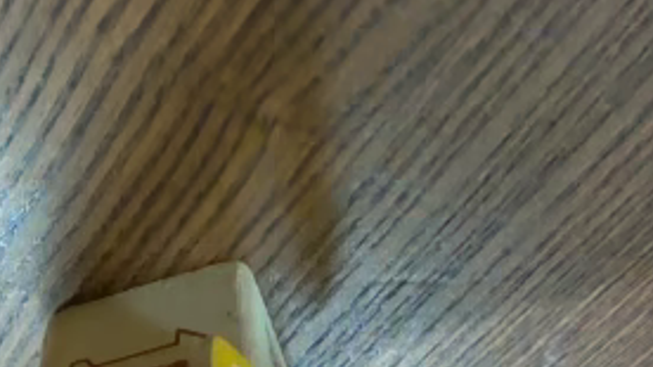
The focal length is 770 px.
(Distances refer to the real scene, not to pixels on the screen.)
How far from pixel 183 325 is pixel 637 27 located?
0.065 metres

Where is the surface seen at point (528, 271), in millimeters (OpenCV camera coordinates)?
(27, 12, 113)

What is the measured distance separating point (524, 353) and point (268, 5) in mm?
65

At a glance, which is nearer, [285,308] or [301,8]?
[301,8]

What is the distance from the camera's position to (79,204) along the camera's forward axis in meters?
0.097

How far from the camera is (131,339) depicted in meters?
0.094

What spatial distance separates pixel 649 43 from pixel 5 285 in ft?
0.289

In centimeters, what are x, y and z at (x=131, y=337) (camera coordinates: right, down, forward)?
(-2.4, 1.9, 9.4)

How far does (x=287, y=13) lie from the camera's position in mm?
90

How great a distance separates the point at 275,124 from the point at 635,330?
63 millimetres

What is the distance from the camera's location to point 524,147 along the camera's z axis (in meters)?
0.103

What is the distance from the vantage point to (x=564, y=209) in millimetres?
109

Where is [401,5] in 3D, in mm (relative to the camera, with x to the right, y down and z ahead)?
(8, -21, 92)

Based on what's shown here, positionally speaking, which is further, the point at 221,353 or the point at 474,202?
the point at 474,202

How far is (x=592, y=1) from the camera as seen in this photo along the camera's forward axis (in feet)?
0.313

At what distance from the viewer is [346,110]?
0.097 meters

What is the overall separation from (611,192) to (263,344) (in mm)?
50

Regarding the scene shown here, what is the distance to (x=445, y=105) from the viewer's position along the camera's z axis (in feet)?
0.324

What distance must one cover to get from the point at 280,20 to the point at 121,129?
24 millimetres

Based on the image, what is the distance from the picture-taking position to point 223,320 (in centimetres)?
9.5
